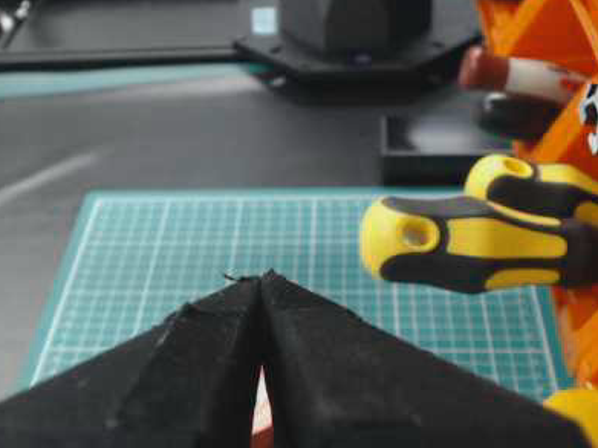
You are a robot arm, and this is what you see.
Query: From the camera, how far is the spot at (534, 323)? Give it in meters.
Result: about 0.511 m
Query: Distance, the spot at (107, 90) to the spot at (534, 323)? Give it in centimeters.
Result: about 36.1 cm
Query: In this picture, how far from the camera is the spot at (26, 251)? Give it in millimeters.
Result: about 572 mm
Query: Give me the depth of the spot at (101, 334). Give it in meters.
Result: about 0.513 m
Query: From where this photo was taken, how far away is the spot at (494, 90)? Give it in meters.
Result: about 0.391 m
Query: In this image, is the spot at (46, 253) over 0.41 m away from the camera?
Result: yes
